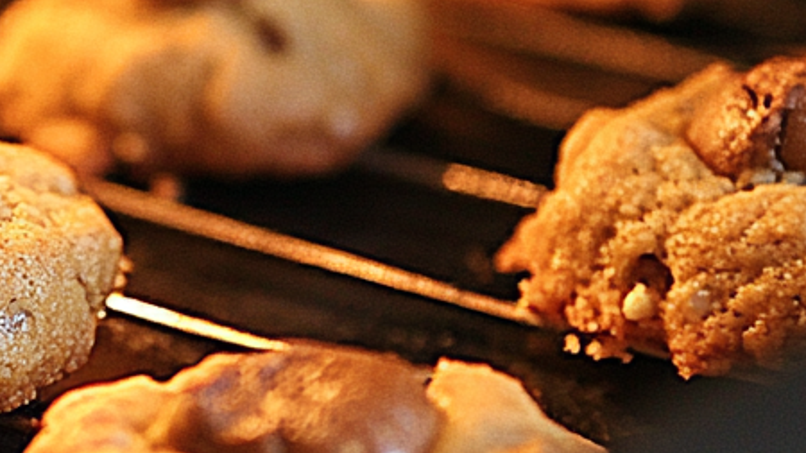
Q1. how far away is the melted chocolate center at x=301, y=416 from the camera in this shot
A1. That's 46.2cm.

